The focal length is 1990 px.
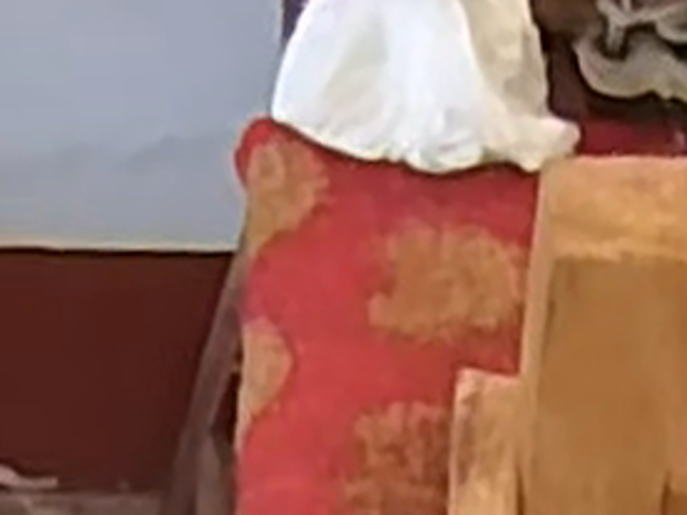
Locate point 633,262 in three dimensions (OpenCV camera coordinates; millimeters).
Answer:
(39, 1, 266)

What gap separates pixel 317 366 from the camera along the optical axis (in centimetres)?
42.1

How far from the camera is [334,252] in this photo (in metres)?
0.438

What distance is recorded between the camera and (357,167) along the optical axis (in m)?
0.448

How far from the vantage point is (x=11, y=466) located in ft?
2.971

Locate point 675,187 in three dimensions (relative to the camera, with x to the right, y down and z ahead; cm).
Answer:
(4.6, -1.0, 27.3)

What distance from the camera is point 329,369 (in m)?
0.421

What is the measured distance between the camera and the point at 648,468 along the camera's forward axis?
0.303 m

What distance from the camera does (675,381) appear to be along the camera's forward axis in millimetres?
285

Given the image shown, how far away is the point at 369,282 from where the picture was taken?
1.419ft

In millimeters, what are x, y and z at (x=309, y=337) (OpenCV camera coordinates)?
(-7, 17, 426)

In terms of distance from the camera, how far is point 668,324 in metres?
0.274
